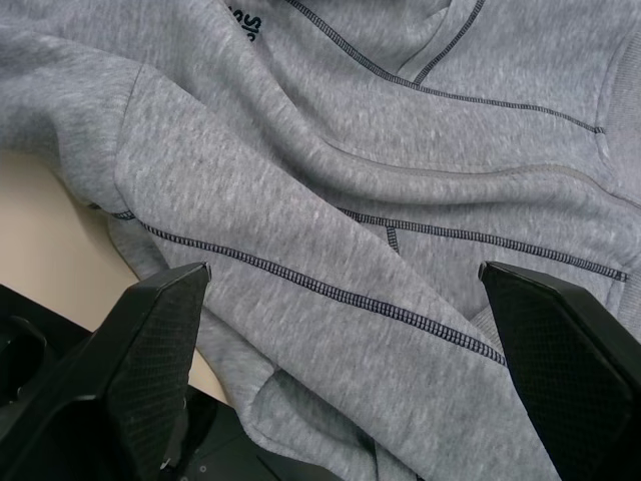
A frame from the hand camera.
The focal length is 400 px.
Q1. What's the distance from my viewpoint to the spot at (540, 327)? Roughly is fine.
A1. 8 centimetres.

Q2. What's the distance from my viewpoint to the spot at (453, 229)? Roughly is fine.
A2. 21 centimetres.

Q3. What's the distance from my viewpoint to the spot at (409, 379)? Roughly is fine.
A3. 16 centimetres.

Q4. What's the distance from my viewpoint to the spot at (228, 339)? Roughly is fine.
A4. 18 centimetres.

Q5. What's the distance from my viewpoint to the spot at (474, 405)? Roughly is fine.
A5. 16 centimetres.

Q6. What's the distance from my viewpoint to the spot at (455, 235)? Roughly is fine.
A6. 21 centimetres.

